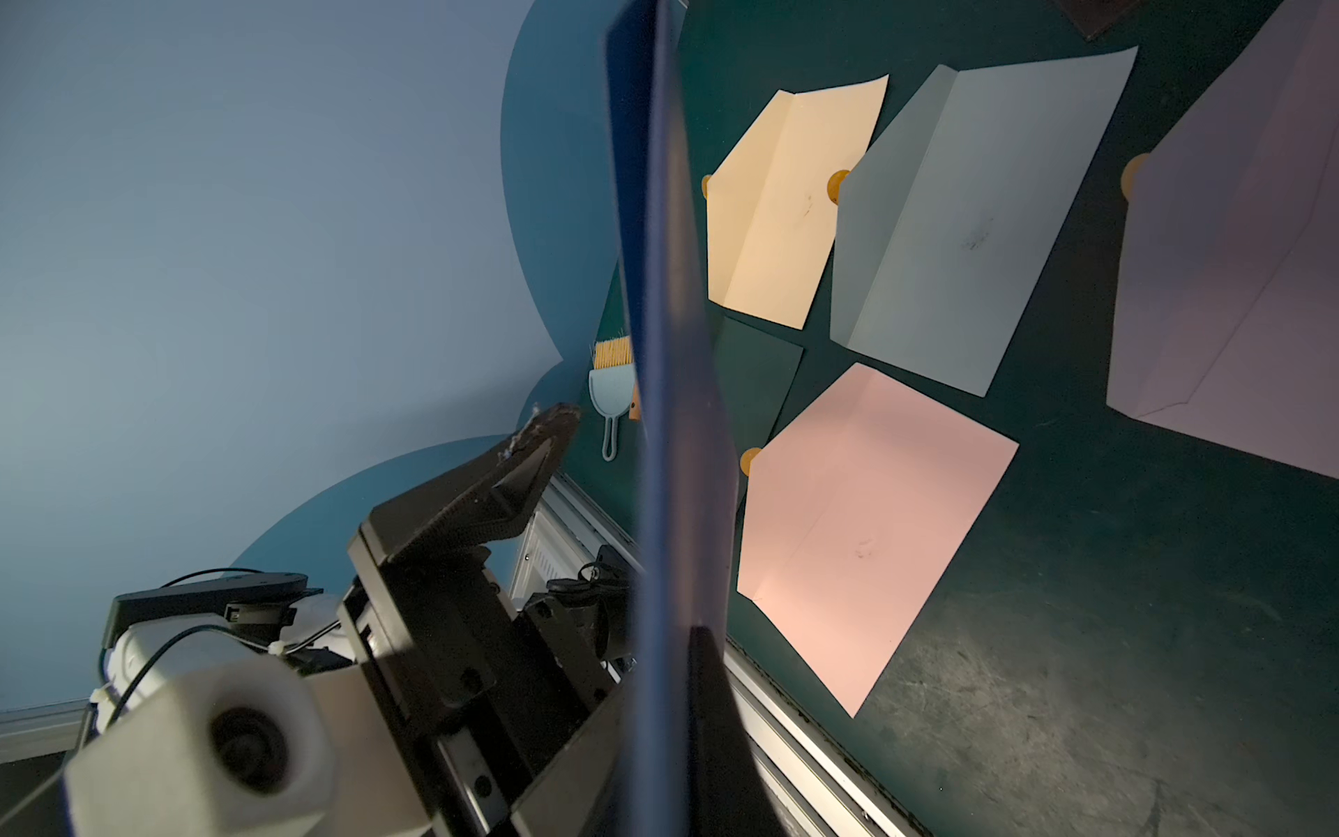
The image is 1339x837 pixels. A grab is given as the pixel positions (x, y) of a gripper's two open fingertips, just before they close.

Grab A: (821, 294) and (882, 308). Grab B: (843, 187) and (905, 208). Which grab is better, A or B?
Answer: B

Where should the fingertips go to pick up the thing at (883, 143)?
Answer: [[832, 212], [914, 193]]

